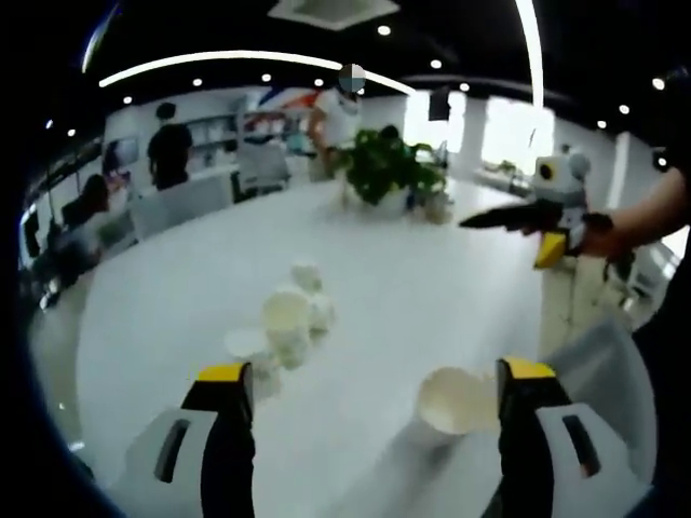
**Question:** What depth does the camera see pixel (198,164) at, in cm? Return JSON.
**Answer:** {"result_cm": 326.3}

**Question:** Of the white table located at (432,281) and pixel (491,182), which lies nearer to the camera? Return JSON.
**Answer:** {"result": "white table located at (432,281)"}

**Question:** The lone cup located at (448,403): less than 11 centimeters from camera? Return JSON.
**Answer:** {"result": false}

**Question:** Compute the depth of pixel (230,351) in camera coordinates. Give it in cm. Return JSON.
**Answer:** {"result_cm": 20.5}

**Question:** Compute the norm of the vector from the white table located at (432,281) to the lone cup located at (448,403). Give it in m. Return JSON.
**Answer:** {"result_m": 0.338}

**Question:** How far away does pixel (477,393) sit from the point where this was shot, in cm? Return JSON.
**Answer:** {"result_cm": 17.1}

